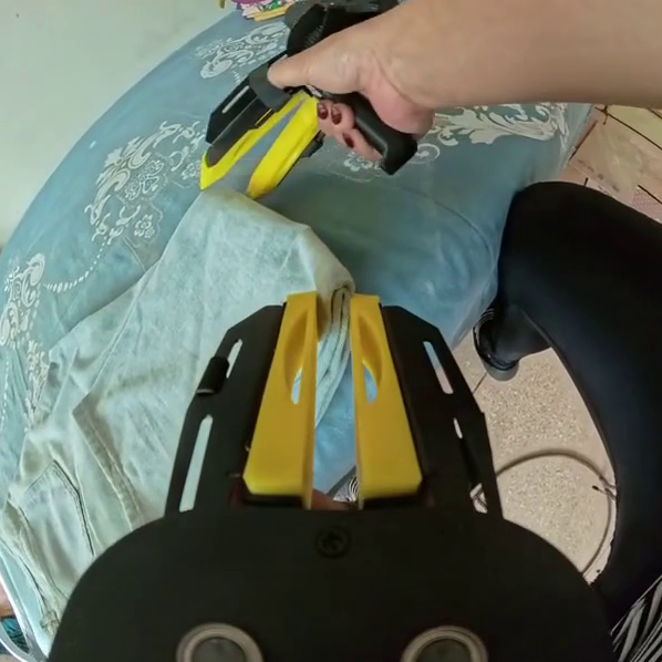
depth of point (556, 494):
67.9 centimeters
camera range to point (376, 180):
33.8 centimeters
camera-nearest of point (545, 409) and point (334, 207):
point (334, 207)
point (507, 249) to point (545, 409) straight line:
66.9 centimeters
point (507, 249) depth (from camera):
31.5 centimeters
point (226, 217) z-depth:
33.1 centimeters
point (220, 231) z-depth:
33.3 centimeters
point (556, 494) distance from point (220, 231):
102.5 centimeters
